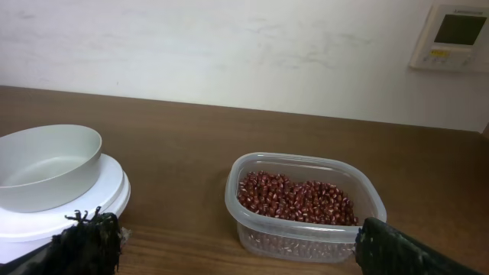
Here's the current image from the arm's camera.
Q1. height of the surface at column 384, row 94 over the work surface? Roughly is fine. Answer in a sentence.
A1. Its height is 7 centimeters.

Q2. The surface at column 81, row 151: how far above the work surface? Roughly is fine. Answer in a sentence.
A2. Its height is 6 centimeters.

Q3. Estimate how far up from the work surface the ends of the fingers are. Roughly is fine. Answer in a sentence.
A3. I'd estimate 17 centimeters.

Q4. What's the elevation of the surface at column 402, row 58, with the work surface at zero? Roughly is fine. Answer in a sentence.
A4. Its height is 16 centimeters.

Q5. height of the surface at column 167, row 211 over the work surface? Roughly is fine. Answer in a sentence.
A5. Its height is 0 centimeters.

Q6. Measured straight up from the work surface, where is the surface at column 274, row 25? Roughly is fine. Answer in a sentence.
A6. Its height is 20 centimeters.

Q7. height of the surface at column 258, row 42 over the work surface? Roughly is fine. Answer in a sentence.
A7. It's 16 centimeters up.

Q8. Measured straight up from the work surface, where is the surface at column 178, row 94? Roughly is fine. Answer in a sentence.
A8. Its height is 2 centimeters.

